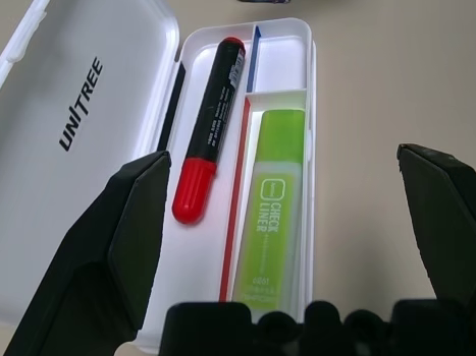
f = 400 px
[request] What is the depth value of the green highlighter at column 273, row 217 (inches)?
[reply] 7.3in.
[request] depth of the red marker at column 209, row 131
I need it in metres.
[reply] 0.218m.
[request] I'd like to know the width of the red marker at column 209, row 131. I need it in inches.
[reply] 0.7in.
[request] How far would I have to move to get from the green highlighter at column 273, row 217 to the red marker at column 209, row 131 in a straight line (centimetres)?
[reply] 6.2cm.
